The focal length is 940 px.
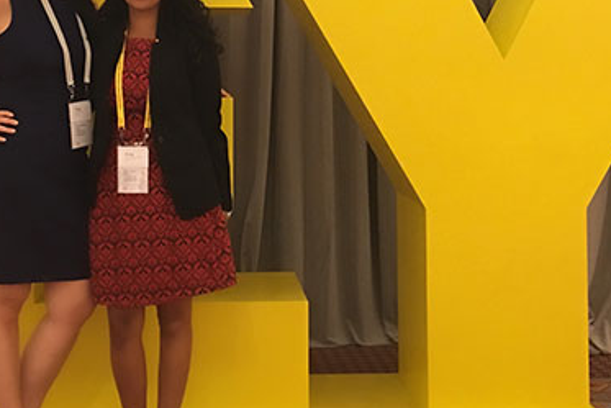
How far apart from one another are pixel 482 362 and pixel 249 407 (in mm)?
672

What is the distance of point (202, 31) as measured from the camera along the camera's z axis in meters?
2.29

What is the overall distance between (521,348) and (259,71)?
4.85 ft

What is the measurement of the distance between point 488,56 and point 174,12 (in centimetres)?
90

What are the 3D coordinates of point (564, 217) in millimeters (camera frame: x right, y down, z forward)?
(736, 37, 2665)

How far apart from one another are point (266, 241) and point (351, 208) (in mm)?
356

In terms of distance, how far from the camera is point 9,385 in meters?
2.32

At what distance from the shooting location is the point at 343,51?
258 cm

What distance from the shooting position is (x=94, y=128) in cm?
226

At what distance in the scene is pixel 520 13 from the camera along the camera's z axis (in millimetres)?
2676

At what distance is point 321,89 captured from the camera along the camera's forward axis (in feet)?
11.8

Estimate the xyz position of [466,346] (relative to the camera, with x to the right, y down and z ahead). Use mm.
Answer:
(454, 403, 2660)

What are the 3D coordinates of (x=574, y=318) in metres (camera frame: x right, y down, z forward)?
(0.77, 0.33, 2.68)

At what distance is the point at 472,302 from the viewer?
8.72 feet

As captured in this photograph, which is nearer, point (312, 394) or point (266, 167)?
point (312, 394)

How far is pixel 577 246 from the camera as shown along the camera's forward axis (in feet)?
8.78

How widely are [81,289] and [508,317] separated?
119 cm

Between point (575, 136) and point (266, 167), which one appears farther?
point (266, 167)

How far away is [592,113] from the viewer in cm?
264

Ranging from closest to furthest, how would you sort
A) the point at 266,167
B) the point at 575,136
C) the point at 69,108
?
the point at 69,108, the point at 575,136, the point at 266,167

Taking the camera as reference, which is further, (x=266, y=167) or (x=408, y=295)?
(x=266, y=167)

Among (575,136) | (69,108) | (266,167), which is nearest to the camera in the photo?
(69,108)

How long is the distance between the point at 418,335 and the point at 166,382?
2.60 feet
